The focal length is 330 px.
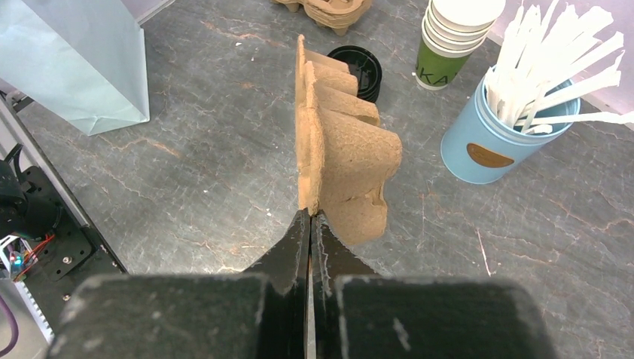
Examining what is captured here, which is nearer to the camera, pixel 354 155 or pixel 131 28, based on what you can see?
pixel 354 155

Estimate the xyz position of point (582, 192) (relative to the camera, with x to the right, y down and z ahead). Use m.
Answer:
(0.391, 0.019, 0.477)

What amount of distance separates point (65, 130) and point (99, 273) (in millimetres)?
272

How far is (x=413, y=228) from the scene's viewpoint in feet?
1.56

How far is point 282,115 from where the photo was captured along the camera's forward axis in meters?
0.55

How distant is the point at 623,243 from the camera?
451 millimetres

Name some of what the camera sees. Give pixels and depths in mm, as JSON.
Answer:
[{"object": "blue tin", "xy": [494, 142], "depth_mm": 382}, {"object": "brown cup holder", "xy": [339, 159], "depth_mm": 139}]

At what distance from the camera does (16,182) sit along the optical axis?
1.399 ft

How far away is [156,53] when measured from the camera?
2.003 ft

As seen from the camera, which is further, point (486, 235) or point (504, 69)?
point (486, 235)

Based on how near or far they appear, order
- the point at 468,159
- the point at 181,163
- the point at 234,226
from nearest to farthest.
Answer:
the point at 468,159 → the point at 234,226 → the point at 181,163

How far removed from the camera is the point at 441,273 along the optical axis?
45.1cm

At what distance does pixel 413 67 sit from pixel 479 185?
23.1cm

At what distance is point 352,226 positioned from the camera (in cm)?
17.8

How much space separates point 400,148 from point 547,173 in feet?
1.46

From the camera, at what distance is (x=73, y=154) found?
0.55 meters

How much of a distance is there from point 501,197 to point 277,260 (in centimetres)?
48.7

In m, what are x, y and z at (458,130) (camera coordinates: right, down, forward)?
(0.192, -0.066, 0.440)
